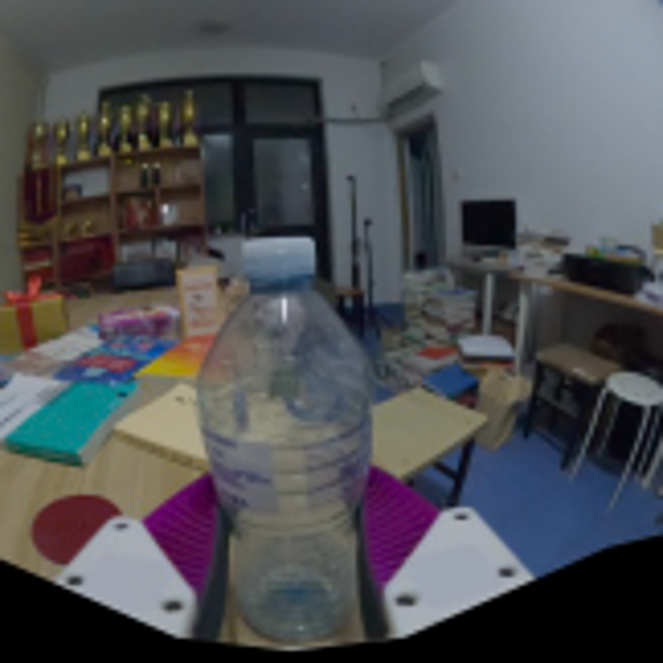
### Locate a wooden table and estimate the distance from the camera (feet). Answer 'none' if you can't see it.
(124, 472), 0.9 ft

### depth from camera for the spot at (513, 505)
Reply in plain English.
It's about 3.8 ft away.

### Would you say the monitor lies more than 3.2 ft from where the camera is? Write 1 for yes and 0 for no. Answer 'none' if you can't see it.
1

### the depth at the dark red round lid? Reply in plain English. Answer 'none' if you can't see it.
Estimated at 0.7 ft.

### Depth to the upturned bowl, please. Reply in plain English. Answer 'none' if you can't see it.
none

